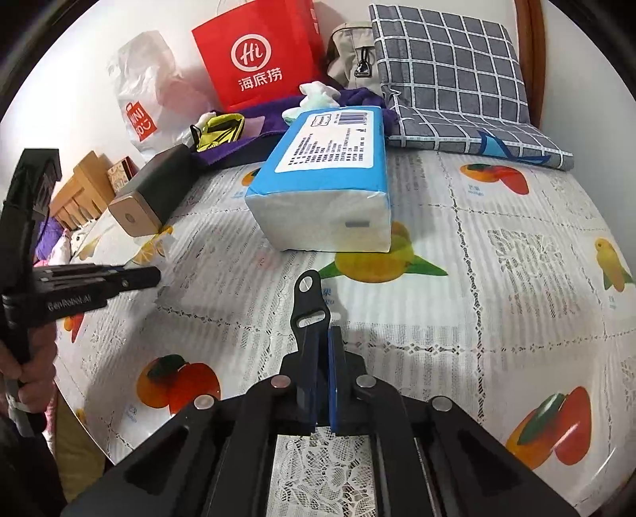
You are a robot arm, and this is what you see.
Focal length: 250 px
- Compute the depth of the blue tissue pack seen at (x=326, y=179) in camera coordinates.
- About 5.3 in.
- Compute the depth of the spot at (x=457, y=373) in camera coordinates.
- About 4.3 in.
- Compute the depth of the spot at (x=303, y=404) in camera coordinates.
- About 2.7 in.
